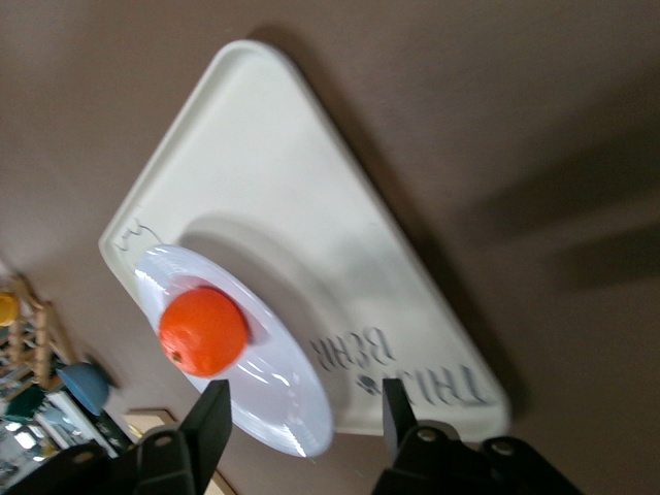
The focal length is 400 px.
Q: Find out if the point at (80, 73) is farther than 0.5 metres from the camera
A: no
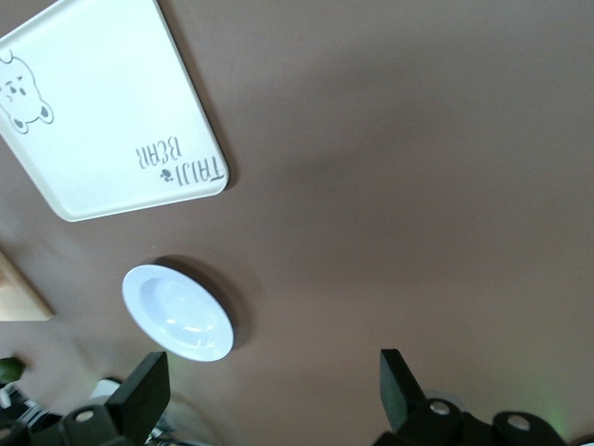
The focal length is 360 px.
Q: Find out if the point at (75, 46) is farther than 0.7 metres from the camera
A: no
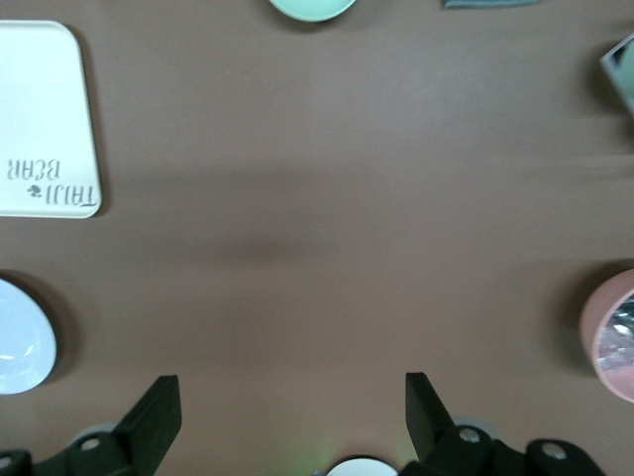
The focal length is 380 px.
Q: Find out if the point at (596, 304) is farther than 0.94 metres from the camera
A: no
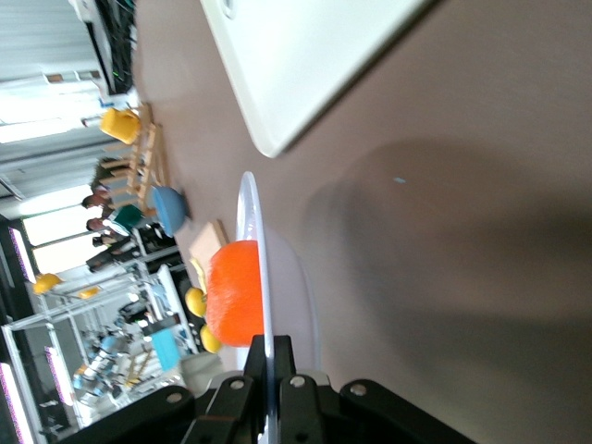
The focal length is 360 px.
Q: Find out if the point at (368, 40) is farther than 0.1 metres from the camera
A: yes
